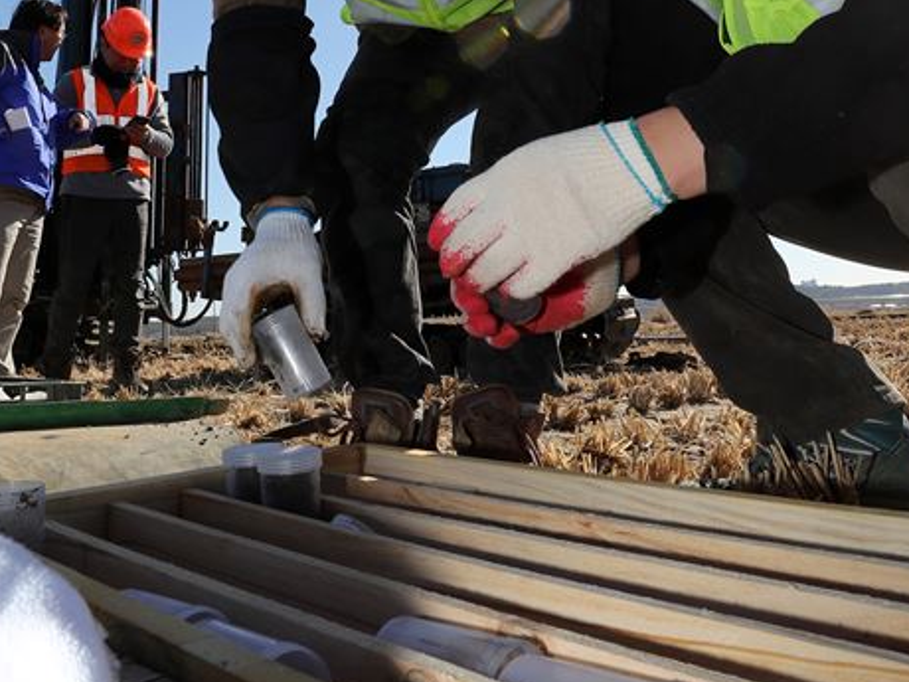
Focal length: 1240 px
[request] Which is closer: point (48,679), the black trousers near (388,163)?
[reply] Point (48,679) is nearer the lens.
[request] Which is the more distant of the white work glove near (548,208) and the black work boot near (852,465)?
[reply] The black work boot is farther.
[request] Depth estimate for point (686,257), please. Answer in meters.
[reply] Looks like 1.30 meters.
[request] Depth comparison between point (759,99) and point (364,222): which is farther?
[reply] Point (364,222) is the farther one.
